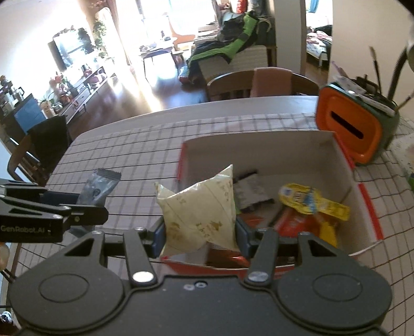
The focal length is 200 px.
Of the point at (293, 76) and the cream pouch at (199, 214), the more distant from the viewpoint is the point at (293, 76).
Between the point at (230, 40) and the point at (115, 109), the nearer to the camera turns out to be the point at (230, 40).
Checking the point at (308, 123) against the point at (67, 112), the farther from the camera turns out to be the point at (67, 112).
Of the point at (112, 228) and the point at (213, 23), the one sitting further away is the point at (213, 23).
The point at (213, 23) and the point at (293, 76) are 414.4 centimetres apart.
